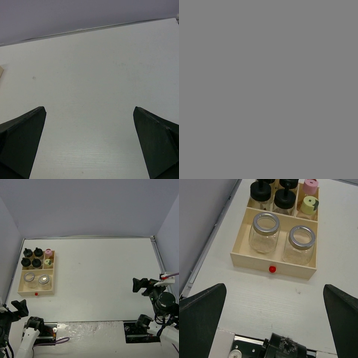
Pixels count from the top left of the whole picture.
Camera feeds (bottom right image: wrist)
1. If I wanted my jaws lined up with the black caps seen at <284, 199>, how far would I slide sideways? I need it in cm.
right: 1.4 centimeters
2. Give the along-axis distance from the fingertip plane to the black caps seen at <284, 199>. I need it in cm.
about 36.1 centimeters
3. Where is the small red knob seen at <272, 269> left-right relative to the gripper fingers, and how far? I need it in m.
left: 0.018 meters
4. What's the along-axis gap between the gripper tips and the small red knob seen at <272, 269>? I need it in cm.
about 19.2 centimeters
